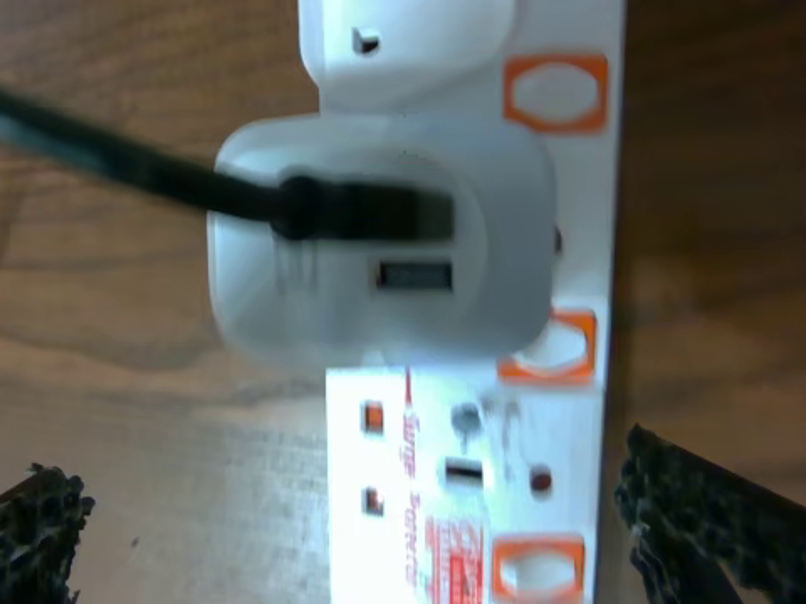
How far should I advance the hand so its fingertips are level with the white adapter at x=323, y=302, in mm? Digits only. 19
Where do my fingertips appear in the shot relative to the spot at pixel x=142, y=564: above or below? above
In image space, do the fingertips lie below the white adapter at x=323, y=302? yes
